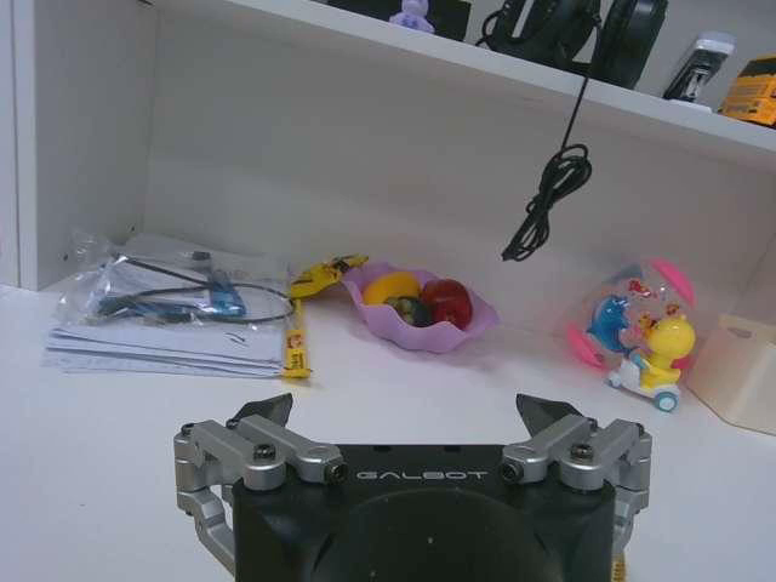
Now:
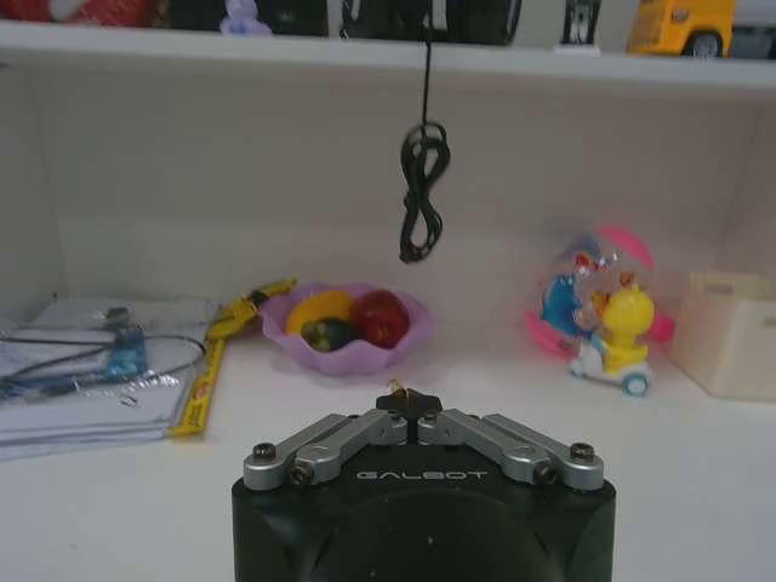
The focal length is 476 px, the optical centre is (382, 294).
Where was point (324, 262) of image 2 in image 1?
[394, 245]
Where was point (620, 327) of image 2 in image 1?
[661, 350]
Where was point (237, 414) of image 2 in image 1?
[332, 367]
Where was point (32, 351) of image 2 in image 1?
[142, 276]
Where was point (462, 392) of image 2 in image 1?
[520, 383]
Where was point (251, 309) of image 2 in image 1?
[333, 276]
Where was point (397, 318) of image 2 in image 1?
[465, 307]
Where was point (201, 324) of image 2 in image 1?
[281, 281]
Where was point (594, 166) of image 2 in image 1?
[652, 206]
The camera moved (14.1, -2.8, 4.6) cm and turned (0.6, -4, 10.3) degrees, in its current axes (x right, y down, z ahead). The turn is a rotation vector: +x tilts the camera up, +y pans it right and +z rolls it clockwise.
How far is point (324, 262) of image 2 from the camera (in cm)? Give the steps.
Same point in image 1: (394, 245)
Lens distortion: small
With the camera's turn undone = (394, 245) rotated by (-0.6, 4, -10.3) degrees = (419, 245)
Shift in x = 419 - 324 = 95 px
Pixels from centre = 419 - 382 = 37 px
Depth = (focal length · move right - pixels from centre · move ahead) / shift = (476 · 14.1 - 37 · 4.6) / 95 = (6711.6 - 170.2) / 95 = 6541.4 / 95 = 68.9 cm
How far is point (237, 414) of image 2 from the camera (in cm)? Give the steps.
Same point in image 1: (332, 367)
Lens distortion: small
With the camera's turn undone = (332, 367) rotated by (-0.6, 4, -10.3) degrees = (379, 377)
Shift in x = 379 - 237 = 142 px
Pixels from centre = 379 - 382 = -3 px
Depth = (focal length · move right - pixels from centre · move ahead) / shift = (476 · 14.1 - (-3) · 4.6) / 142 = (6711.6 - (-13.8)) / 142 = 6725.4 / 142 = 47.4 cm
